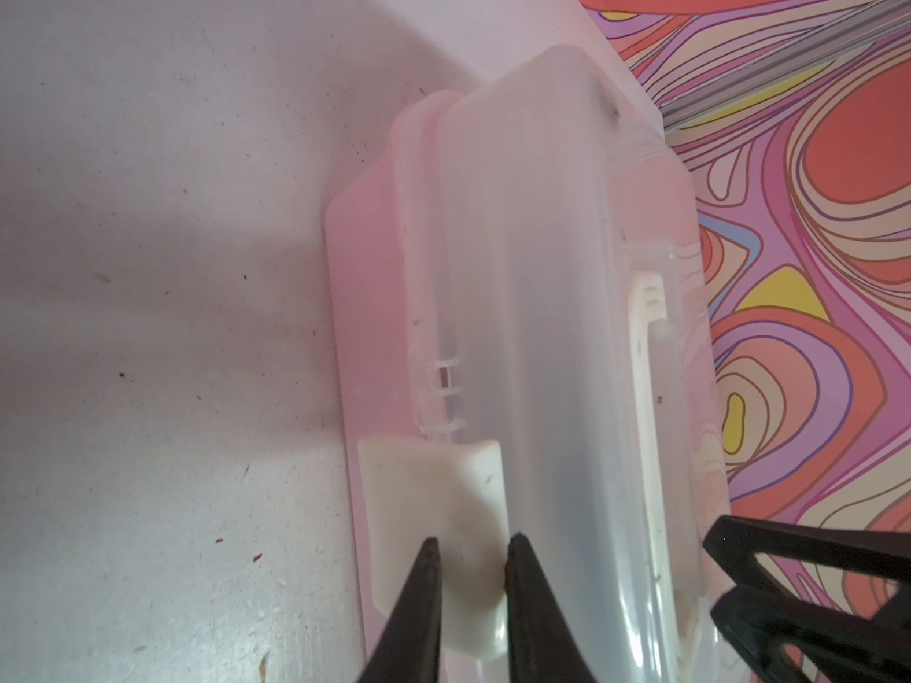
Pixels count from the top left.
[request] Is the white latch at <428, 486> less than 3.4 centimetres away from the gripper tips or not? (Y/N)
[reply] Y
[request] Say the move that gets the fingers lined up with the case at <542, 301>. Measure in cm.
[reply] Right: 2.2 centimetres, up: 4.8 centimetres
[request] Distance of the case at <542, 301> from the lens? Measure in cm.
[reply] About 10.9 centimetres
